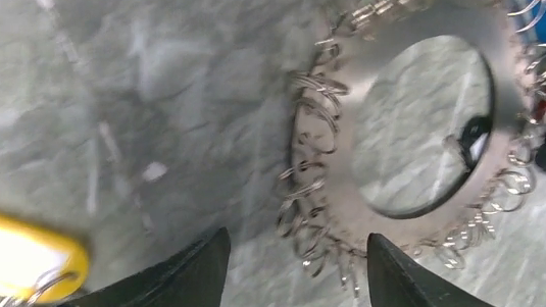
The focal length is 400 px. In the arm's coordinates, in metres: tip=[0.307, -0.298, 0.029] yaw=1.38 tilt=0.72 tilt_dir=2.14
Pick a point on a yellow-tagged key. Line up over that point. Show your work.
Yellow-tagged key: at (31, 259)
Where the gripper would land: (274, 219)
Error right in the picture ≈ -0.082 m
Error up in the picture ≈ 0.011 m (measured parallel to the ground, though from here the point appears below the landing spot)
Picture right, in the arm's axes = (cos(yaw), sin(yaw)) = (cos(1.38), sin(1.38)) = (0.190, 0.982)
Picture up, in the arm's axes = (-sin(yaw), cos(yaw)) = (-0.982, 0.190)
Move = error right * picture right + error up * picture up = -0.082 * (0.190, 0.982) + 0.011 * (-0.982, 0.190) = (-0.026, -0.078) m
Target = tip + move = (0.307, -0.298) + (-0.026, -0.078) = (0.281, -0.376) m
Distance to move = sqrt((-0.026)^2 + (-0.078)^2) = 0.082 m
Lined up to begin with (within 0.02 m)? 0.082 >= 0.02, so no
